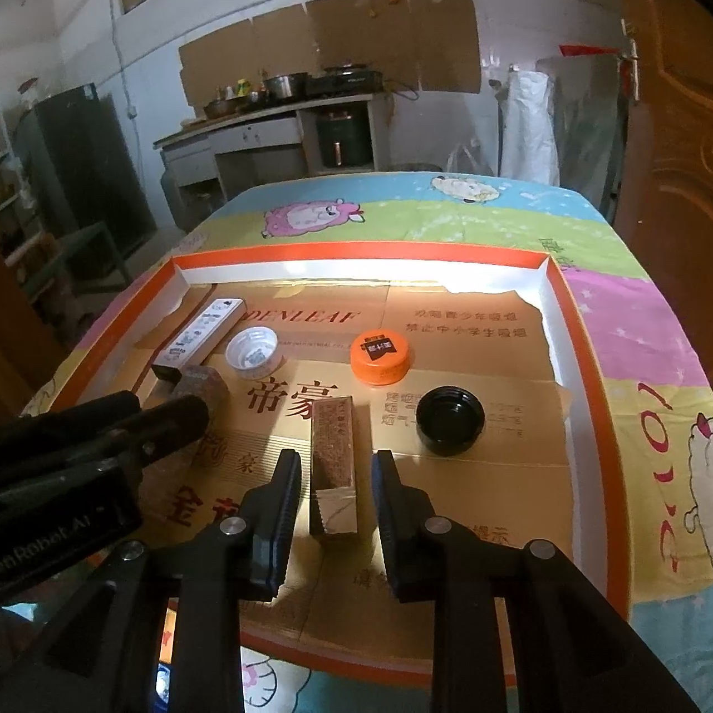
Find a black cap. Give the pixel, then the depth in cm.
(451, 419), 13.9 centimeters
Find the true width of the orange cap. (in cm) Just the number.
3.0
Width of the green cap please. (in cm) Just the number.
Not found
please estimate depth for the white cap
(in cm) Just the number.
18.3
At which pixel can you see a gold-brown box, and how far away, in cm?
(335, 463), 12.8 centimeters
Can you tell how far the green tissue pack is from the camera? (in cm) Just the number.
Green tissue pack not visible
